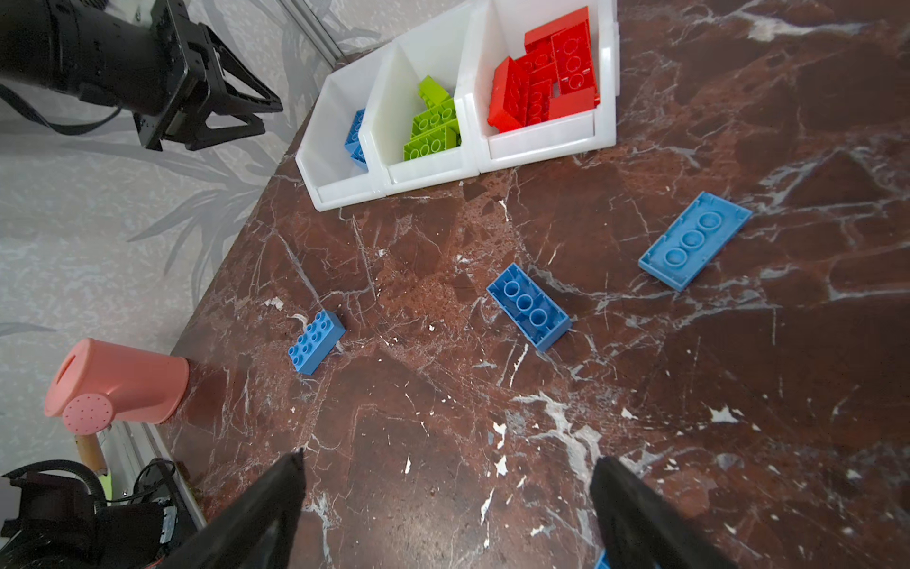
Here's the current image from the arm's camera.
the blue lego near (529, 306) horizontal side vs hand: right
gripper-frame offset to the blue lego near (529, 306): 7.2 cm right / 4.3 cm down / 16.2 cm forward
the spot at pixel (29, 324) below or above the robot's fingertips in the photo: above
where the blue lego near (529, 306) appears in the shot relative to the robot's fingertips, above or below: above
